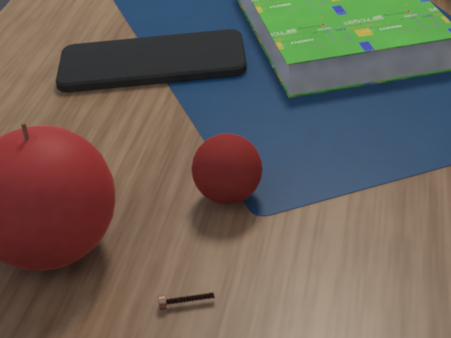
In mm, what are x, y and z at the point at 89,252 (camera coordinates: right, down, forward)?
(-79, 48, 523)

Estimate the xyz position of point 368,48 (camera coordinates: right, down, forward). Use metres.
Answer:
(0.103, -0.086, 0.648)

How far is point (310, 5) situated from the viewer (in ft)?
2.353

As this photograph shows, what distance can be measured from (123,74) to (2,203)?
240mm

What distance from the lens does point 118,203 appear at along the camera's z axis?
56.1 cm

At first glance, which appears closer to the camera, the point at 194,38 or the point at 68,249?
the point at 68,249

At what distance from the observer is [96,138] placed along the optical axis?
62.8cm

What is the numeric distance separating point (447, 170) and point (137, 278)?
0.208m

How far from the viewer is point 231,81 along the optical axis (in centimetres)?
68.1

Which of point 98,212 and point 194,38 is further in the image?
point 194,38

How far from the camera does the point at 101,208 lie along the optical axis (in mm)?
486

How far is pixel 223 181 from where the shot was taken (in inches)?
20.64

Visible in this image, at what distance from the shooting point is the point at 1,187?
1.531ft

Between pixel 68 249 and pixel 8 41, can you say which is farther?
pixel 8 41

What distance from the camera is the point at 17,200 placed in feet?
1.521

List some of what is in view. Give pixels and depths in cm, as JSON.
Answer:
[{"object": "bolt", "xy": [182, 299], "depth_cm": 47.6}]

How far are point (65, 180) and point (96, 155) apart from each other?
0.104 feet

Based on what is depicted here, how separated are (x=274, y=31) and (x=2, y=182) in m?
0.287
